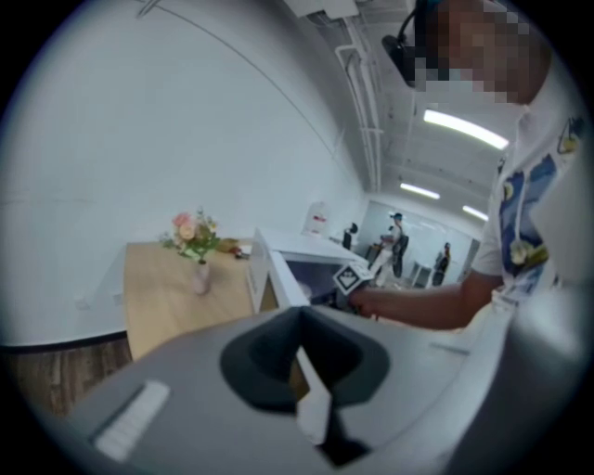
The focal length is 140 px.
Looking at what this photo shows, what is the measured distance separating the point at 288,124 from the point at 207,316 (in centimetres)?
159.3

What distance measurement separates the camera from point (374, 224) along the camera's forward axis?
16.802 feet

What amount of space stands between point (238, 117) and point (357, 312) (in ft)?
4.211

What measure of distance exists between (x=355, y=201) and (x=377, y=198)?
1.635 metres

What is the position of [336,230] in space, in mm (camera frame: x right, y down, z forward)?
(1011, -199, 3651)

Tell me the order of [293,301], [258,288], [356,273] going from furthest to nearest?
[258,288], [356,273], [293,301]

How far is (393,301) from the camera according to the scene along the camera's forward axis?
10.98 inches

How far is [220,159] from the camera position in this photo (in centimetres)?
81.0

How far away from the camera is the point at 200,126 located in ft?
1.981

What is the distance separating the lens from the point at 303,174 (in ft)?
5.519

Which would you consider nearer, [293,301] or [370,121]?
[293,301]

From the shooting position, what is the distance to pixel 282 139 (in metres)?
1.185

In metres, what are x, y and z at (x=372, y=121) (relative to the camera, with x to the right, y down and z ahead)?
(1.162, -1.840, 1.665)

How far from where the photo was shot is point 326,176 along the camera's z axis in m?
2.191

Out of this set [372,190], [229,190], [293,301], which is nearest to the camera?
[293,301]

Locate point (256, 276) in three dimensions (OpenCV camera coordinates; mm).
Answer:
(-148, 135, 474)

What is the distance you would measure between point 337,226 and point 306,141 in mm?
2442

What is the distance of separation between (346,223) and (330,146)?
2670 mm

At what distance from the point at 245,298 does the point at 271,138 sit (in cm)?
125.9

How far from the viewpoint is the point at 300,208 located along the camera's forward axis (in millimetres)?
1898

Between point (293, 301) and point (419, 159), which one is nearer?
point (293, 301)

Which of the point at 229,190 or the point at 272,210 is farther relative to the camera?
the point at 272,210

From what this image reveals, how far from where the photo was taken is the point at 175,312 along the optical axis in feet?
1.044
